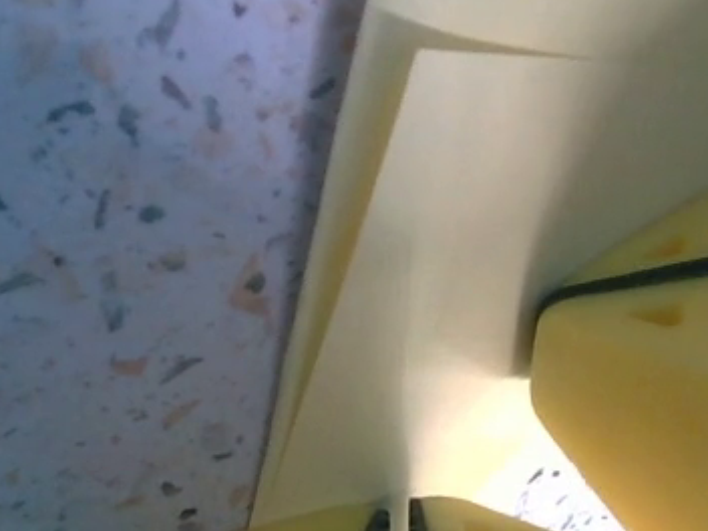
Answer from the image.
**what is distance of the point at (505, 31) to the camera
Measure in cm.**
6.9

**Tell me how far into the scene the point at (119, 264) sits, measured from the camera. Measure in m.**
0.061

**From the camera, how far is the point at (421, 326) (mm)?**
80

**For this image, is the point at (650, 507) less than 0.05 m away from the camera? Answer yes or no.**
No

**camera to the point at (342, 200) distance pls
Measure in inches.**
2.7

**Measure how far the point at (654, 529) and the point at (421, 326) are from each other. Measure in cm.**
3.2

